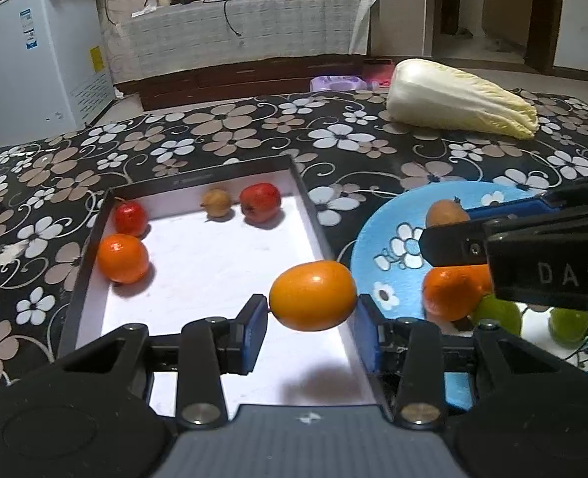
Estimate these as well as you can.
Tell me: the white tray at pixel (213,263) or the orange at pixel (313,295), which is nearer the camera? orange
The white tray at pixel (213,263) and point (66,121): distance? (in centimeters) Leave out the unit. 174.3
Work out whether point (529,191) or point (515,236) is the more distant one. point (529,191)
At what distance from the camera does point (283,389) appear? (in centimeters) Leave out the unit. 20.4
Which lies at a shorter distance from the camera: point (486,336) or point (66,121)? point (486,336)
